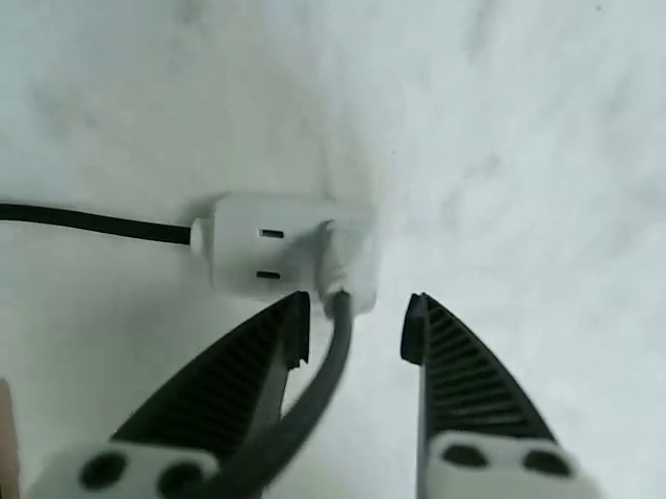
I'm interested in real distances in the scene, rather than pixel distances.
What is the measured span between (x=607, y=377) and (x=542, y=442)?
0.091 meters

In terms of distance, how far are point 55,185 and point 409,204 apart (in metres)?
0.113

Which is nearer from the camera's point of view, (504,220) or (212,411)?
(212,411)

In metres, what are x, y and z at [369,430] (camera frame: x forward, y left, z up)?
(0.162, -0.009, -0.062)

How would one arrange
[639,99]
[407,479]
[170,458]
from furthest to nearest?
[407,479] → [639,99] → [170,458]

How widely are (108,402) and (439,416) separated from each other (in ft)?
0.418

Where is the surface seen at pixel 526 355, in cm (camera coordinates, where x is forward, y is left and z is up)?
(15.5, -6.0, -3.5)

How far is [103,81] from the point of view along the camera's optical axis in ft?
0.475

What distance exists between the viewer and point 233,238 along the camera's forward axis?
0.487 ft

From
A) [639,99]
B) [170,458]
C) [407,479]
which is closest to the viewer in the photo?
[170,458]

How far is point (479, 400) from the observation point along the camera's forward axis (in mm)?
92

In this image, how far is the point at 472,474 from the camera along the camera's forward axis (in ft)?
0.242

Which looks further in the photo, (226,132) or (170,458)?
(226,132)

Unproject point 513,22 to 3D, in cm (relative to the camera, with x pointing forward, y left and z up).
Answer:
(13.7, -4.9, 6.6)

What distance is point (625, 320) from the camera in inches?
5.96

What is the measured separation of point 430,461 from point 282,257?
85mm

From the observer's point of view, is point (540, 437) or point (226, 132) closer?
point (540, 437)

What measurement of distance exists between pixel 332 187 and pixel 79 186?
81 millimetres

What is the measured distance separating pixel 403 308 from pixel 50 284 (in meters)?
0.118

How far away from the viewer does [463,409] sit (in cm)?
9.0

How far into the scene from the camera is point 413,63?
0.460 ft

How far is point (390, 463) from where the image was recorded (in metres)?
0.164

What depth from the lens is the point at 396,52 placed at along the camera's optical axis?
0.459 feet
